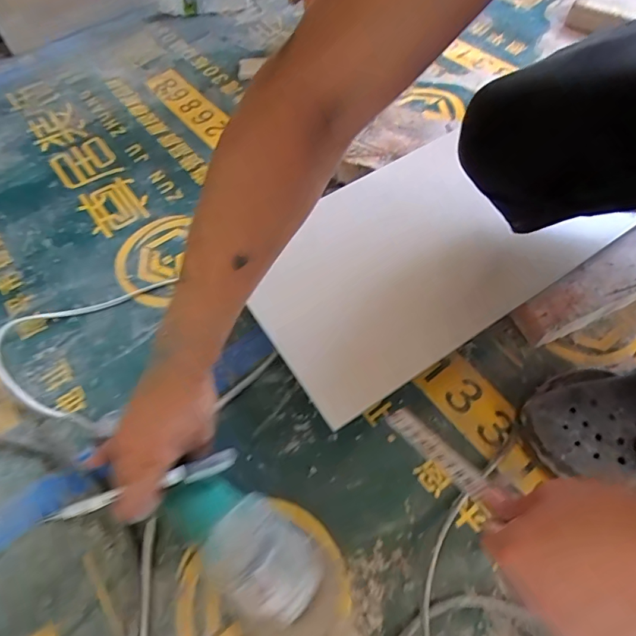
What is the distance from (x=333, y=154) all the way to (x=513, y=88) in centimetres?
24.8

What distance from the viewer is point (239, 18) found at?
0.987 metres

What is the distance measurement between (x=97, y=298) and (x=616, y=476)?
0.637 meters

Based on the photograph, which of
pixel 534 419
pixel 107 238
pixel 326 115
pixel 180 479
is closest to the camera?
pixel 326 115

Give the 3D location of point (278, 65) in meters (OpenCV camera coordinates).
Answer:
(-0.025, -0.161, 0.279)

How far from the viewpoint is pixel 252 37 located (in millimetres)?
946

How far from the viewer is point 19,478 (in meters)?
0.485

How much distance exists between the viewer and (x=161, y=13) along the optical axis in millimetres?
1009

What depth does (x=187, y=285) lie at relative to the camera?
0.339 meters

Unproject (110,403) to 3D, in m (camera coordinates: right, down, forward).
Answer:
(-0.245, 0.101, 0.529)

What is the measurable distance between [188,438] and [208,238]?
0.175m

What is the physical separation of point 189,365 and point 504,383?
36.1cm

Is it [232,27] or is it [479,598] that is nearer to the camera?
[479,598]

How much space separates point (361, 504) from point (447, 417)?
134mm

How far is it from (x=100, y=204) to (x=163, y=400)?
0.467 m

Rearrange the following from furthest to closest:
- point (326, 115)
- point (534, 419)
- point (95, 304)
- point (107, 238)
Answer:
point (107, 238), point (95, 304), point (534, 419), point (326, 115)

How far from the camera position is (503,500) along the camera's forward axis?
323 mm

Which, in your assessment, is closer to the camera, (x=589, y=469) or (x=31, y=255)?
(x=589, y=469)

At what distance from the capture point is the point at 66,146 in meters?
0.777

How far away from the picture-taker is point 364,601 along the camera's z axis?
1.364 feet

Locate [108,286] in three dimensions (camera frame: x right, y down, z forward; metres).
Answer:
(-0.292, -0.044, 0.620)

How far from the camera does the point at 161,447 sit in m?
0.372
